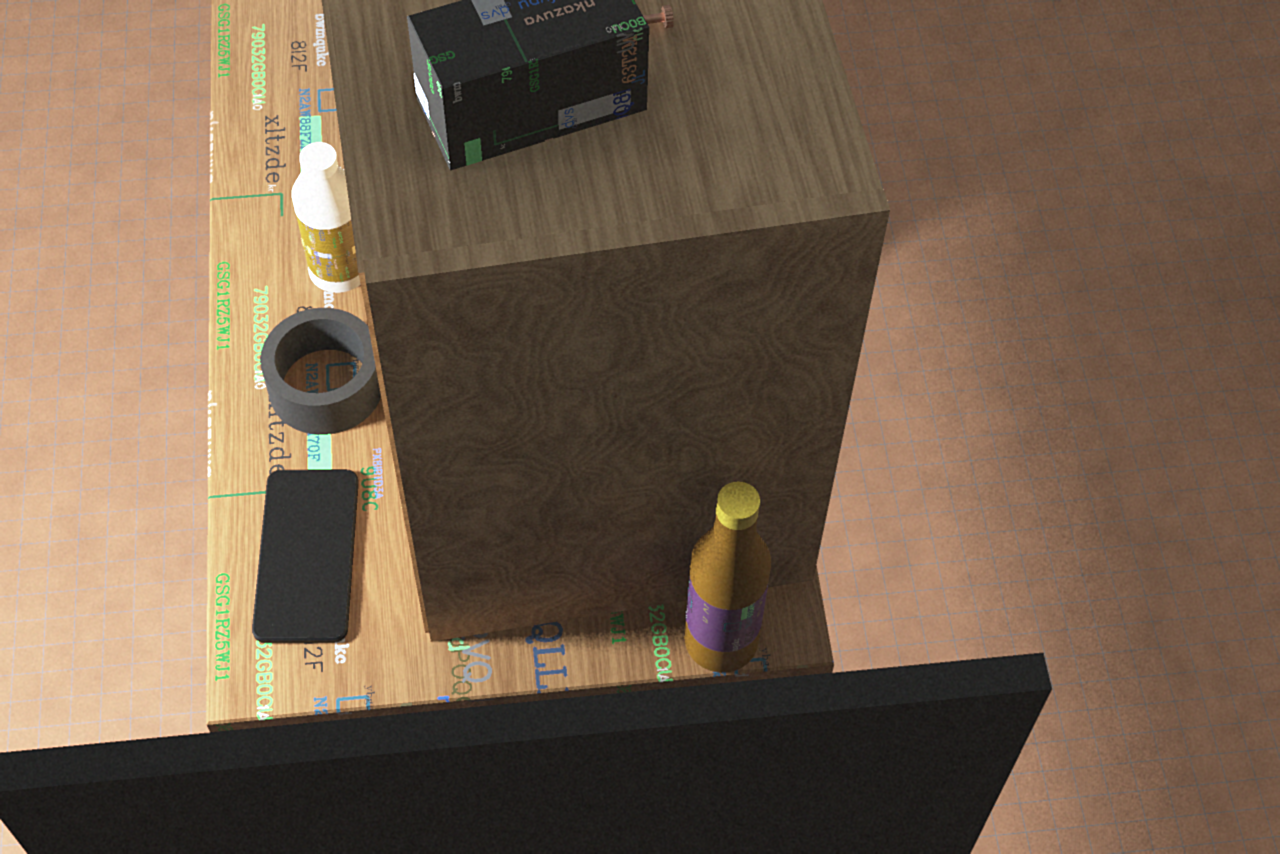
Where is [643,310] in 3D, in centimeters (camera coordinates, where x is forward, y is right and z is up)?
(120.3, 0.2, 7.3)

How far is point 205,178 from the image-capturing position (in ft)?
9.57

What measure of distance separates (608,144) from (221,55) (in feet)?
2.67

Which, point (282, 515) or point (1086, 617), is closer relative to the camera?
point (282, 515)

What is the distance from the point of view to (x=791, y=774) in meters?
1.01

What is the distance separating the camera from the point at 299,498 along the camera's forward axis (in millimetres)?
1607

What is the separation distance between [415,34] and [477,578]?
487mm

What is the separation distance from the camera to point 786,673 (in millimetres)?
1552

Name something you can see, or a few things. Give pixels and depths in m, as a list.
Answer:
- phone [306, 556]: 1.579 m

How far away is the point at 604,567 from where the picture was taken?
4.904ft

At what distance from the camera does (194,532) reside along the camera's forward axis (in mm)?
2602

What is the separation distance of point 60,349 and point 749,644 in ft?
5.15

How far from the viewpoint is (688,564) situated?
59.74 inches

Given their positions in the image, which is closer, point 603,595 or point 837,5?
point 603,595

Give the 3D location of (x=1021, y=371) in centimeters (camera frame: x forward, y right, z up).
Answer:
(276.0, 54.9, 8.0)

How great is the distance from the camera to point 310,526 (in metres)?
1.59

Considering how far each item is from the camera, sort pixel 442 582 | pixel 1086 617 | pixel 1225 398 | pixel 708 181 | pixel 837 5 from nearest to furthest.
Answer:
pixel 708 181 < pixel 442 582 < pixel 1086 617 < pixel 1225 398 < pixel 837 5

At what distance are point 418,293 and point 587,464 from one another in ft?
0.83
